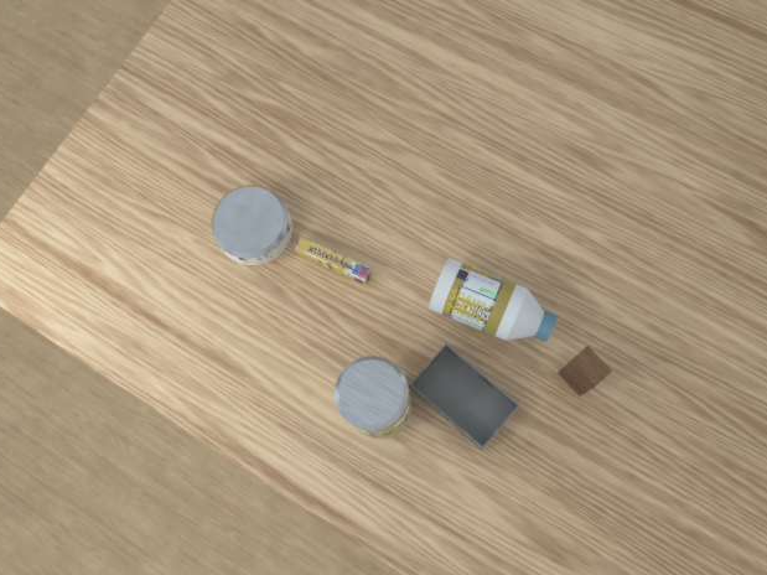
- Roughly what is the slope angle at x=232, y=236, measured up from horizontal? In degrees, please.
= 0
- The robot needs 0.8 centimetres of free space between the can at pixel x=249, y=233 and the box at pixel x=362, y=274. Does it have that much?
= Yes.
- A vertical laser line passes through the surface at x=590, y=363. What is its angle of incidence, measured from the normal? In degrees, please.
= 0
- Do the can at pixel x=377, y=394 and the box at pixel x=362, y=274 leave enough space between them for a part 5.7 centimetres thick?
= Yes.
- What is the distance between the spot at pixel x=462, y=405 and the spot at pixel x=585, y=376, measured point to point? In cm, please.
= 13.5
